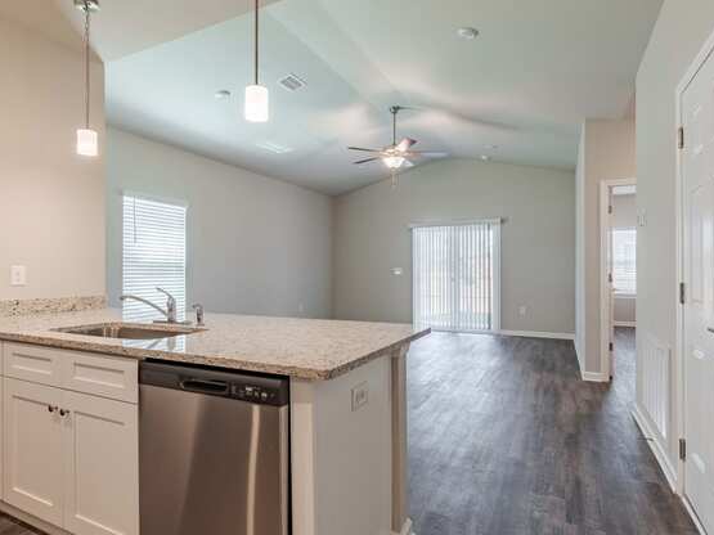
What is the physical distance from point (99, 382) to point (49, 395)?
335mm

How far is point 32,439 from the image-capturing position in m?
1.93

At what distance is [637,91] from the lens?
12.1 ft

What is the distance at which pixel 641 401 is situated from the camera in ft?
11.7

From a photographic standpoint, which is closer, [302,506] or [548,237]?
[302,506]

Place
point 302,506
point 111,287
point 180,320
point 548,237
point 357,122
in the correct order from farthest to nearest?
1. point 548,237
2. point 357,122
3. point 111,287
4. point 180,320
5. point 302,506

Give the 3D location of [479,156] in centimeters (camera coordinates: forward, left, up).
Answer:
(819, -213, 195)

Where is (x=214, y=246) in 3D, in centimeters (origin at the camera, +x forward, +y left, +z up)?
(663, 208, 31)

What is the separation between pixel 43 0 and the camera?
251 centimetres

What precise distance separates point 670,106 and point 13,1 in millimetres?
3700

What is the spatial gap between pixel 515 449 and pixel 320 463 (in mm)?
2075

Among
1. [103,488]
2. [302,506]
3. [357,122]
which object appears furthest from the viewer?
[357,122]

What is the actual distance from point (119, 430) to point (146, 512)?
0.31 m

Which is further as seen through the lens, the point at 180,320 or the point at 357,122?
the point at 357,122

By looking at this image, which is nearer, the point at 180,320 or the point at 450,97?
the point at 180,320

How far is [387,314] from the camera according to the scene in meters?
9.48

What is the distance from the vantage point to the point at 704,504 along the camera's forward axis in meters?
2.09

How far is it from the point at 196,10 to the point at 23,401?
2247 millimetres

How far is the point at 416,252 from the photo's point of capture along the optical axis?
9.24 meters

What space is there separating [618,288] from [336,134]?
686 centimetres

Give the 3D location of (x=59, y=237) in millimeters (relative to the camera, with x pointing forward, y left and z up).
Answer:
(2860, 1892, 193)

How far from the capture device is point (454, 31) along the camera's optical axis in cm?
347

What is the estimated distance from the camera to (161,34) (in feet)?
9.31
